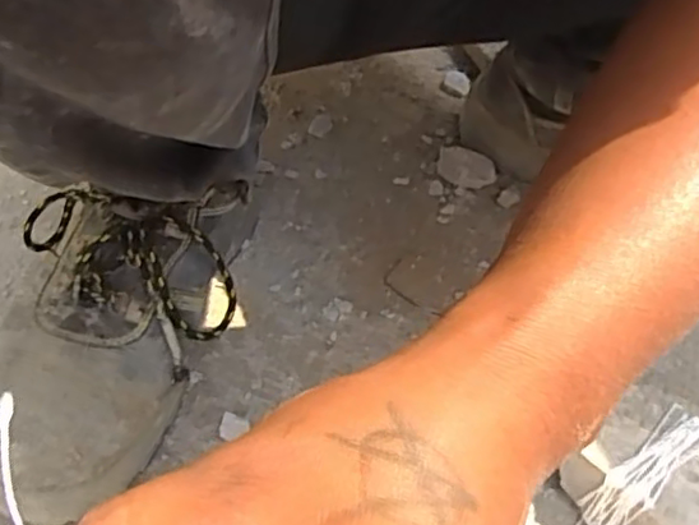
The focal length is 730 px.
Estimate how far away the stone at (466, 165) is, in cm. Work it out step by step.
Opposite edges: (436, 159), (497, 179)
True size ≈ 4.7 cm
Size in the image = √((497 − 436)² + (179 − 159)²) = 64 px
Depth = focal length × true size / size in the image = 730 × 4.7 / 64 = 53.6 cm
